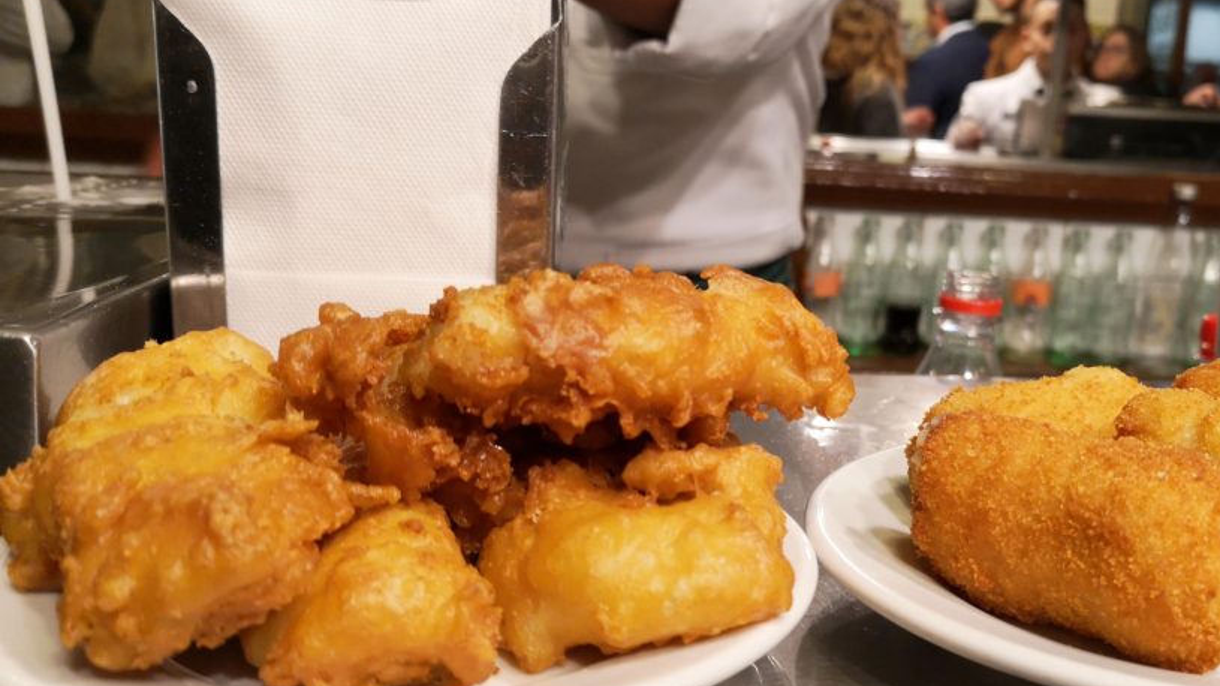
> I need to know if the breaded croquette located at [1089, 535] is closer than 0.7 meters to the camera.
yes
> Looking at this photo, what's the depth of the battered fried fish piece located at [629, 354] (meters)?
0.361 meters
